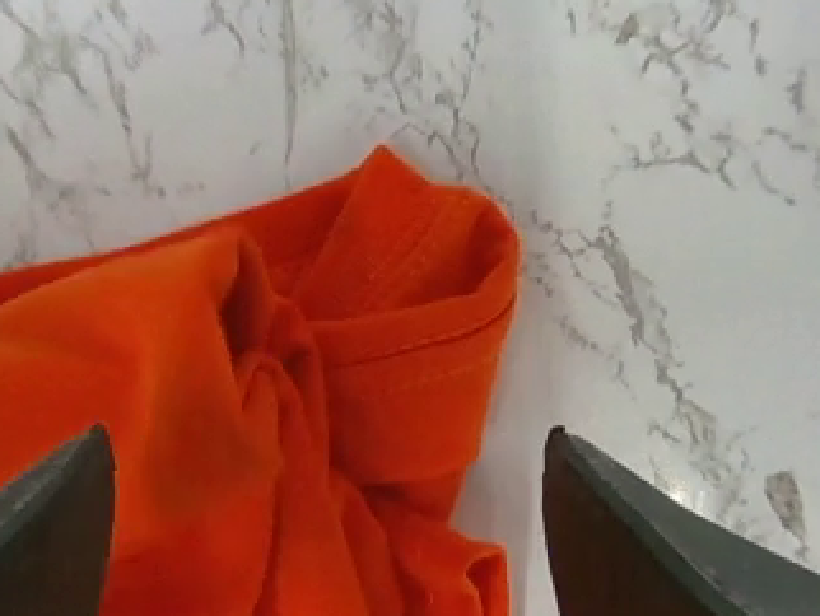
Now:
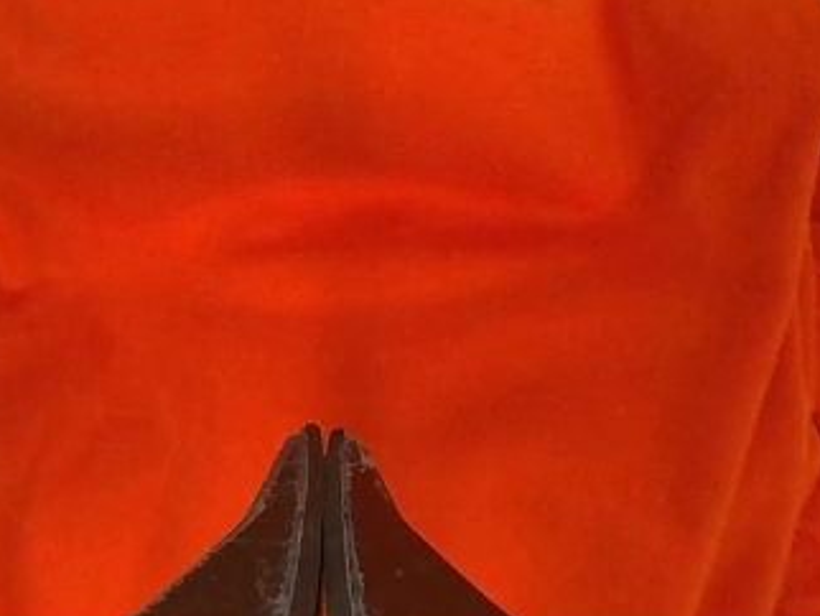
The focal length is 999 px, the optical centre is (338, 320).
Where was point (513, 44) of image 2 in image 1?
hidden
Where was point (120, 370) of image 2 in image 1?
out of view
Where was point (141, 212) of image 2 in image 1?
out of view
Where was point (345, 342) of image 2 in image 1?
out of view
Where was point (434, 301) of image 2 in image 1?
out of view
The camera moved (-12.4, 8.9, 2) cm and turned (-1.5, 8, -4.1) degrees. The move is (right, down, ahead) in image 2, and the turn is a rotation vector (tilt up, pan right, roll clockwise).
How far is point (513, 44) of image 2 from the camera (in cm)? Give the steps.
In image 1: hidden, so can't triangulate
Depth ≈ 17.9 cm
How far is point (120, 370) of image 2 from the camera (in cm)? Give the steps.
In image 1: out of view, so can't triangulate
Depth ≈ 19.7 cm
